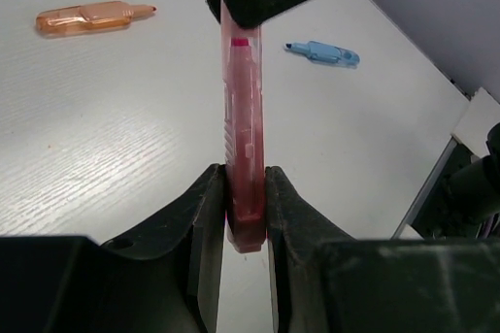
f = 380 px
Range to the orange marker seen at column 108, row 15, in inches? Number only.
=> 14.2
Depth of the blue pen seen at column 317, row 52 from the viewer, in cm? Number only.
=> 48.3
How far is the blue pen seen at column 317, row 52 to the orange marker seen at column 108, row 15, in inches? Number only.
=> 9.8
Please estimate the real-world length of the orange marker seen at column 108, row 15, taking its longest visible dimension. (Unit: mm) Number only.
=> 113
